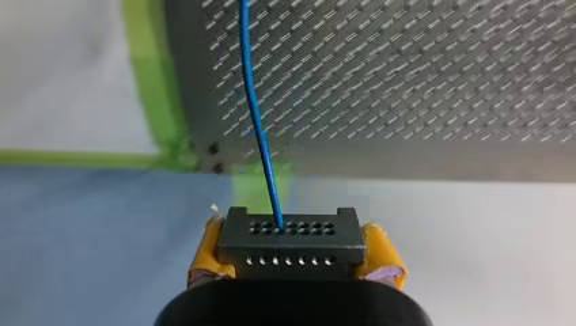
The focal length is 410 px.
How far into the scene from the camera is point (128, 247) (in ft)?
2.140

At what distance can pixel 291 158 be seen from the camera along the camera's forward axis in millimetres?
481

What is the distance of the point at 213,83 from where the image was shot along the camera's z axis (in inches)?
16.56

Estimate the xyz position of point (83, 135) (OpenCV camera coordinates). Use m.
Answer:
(-0.245, -0.047, 0.488)

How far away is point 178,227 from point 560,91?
53.6 centimetres

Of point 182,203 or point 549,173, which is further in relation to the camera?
point 182,203

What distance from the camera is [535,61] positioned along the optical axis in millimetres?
376

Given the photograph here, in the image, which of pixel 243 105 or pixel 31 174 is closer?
pixel 243 105

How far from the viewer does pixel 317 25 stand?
1.216ft

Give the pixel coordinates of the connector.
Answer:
[291, 238]

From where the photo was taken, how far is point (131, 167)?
523 millimetres

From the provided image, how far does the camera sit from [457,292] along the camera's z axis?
2.487 ft

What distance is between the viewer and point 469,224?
618mm

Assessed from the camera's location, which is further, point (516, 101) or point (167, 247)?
point (167, 247)

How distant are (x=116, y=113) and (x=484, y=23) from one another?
1.256ft

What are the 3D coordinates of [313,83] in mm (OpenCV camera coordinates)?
(24, -91, 410)

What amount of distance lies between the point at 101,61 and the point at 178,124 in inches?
3.87

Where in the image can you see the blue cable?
(254,116)

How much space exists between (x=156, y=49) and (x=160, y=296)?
44.0cm
